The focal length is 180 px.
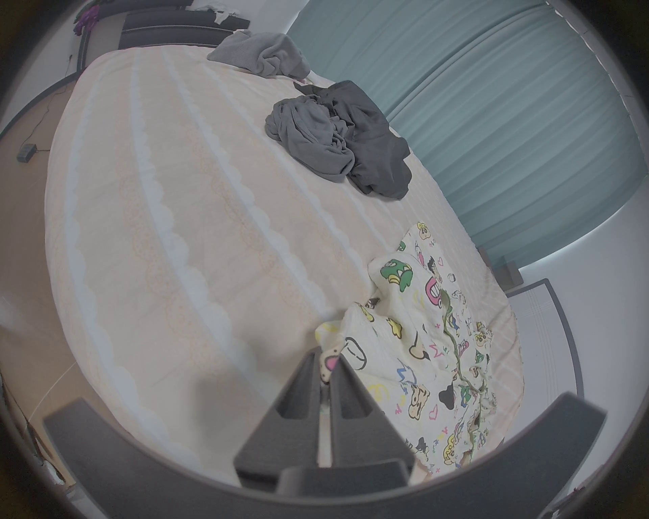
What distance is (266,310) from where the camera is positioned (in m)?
0.126

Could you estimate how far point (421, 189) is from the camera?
59.1 cm

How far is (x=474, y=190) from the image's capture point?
1074mm

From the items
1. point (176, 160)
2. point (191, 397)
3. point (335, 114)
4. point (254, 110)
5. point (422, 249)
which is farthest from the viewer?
point (422, 249)

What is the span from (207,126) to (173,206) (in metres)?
0.133

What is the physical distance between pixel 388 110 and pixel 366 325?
170.0 centimetres

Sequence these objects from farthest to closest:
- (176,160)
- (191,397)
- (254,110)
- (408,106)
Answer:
(408,106), (254,110), (176,160), (191,397)

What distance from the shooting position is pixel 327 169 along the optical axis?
0.228 meters

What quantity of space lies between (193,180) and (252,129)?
133mm

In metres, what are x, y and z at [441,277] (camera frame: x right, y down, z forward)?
(0.259, 0.040, 0.341)

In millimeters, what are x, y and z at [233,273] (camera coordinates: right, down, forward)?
(-68, 11, 122)

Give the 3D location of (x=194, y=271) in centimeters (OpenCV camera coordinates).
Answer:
(-9.1, 0.8, 10.6)

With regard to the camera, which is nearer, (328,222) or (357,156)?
(328,222)

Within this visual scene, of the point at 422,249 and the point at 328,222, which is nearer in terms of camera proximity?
the point at 328,222

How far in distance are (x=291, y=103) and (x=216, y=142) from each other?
0.133 meters

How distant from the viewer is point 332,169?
0.229 m

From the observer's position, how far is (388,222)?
0.961ft

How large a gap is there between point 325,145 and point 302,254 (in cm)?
15.5

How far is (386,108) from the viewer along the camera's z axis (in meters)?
1.116

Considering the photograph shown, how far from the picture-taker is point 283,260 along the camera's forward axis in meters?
0.151

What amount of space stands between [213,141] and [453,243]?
0.729m

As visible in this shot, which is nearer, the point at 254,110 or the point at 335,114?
the point at 254,110

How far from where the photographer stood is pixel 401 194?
0.347 m
